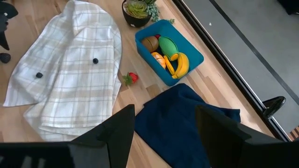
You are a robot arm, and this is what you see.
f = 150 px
Still short of the banana @ (181, 64) after the jaws advance 70 centimeters straight ahead? (yes/no)
Answer:
no
if the hand moves 21 centimeters straight ahead, does it still fall short of the red strawberry @ (133, 77)
(yes/no)
Answer:
yes
Relative to the hand, does the banana @ (181, 64) fall on the left or right?
Answer:
right
How far do the fingertips need to slide left or right to match up with the red strawberry @ (133, 77), in cm?
Answer:
left: 6.4 centimeters
